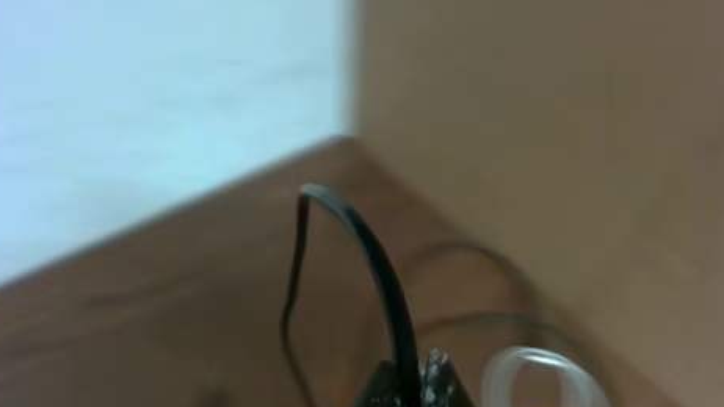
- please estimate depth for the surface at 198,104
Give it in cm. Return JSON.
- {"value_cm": 57.0}
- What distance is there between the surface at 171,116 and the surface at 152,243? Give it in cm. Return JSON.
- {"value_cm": 15.1}
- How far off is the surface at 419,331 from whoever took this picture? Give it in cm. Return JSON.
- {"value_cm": 54.5}
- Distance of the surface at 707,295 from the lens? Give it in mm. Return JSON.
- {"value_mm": 426}
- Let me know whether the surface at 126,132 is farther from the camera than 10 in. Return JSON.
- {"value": true}
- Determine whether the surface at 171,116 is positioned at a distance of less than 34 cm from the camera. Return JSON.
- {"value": false}
